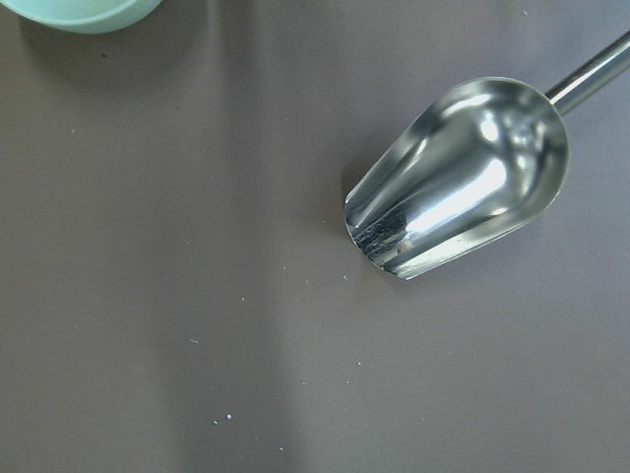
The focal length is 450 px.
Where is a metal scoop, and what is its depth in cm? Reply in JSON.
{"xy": [458, 177], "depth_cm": 29.7}
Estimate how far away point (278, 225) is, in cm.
32.5
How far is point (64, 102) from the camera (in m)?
0.326
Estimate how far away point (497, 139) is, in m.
0.295
